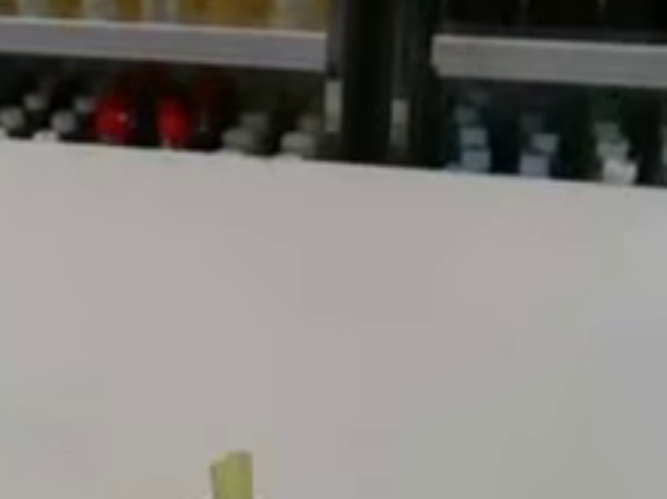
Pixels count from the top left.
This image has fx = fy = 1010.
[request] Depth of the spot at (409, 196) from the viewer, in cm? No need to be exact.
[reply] 53 centimetres
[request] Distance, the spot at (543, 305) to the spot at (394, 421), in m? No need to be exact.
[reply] 0.11 metres
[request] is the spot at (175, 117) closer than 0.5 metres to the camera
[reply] nope
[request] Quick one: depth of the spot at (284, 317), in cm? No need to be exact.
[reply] 43 centimetres
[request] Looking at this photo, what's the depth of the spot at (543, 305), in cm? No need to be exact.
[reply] 44 centimetres
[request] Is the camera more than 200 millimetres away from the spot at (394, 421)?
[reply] yep
